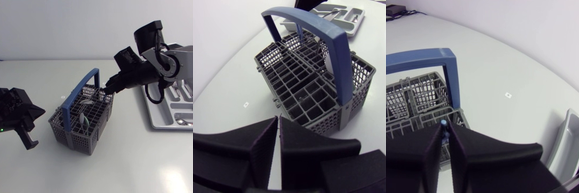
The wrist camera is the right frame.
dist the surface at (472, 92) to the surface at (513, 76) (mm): 164
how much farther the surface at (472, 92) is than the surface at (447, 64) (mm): 247
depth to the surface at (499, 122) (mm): 318
